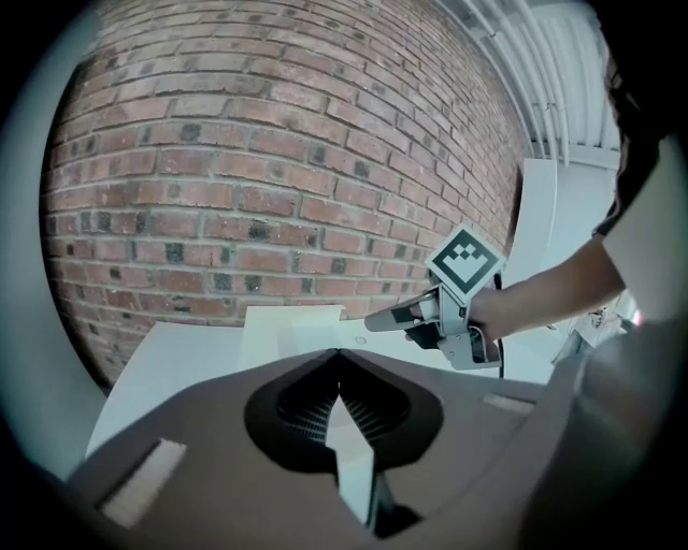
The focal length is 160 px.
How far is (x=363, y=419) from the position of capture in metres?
0.08

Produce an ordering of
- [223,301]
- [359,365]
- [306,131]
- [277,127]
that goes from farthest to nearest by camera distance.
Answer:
[223,301] > [306,131] > [277,127] > [359,365]

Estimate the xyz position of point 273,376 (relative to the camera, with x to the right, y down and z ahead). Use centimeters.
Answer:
(-3.4, 5.2, 7.0)

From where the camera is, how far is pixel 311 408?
0.241 feet

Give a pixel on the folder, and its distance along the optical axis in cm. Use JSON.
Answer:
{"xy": [285, 323], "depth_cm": 33.5}

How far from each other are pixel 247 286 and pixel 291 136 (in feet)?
1.06

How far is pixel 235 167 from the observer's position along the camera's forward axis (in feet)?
0.78

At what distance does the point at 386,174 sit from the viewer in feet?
1.19

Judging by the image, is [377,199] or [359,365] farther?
[377,199]

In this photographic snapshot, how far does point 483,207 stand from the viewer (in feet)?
2.02

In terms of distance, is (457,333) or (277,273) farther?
(277,273)

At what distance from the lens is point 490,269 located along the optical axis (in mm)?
127

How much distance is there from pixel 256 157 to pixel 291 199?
0.11 metres

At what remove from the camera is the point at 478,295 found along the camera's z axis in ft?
0.49

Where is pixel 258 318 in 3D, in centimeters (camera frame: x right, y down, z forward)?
(-17.4, 9.5, 31.2)

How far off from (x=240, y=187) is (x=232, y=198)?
2.5cm

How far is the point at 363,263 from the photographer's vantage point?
427mm

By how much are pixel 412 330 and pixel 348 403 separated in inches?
6.12
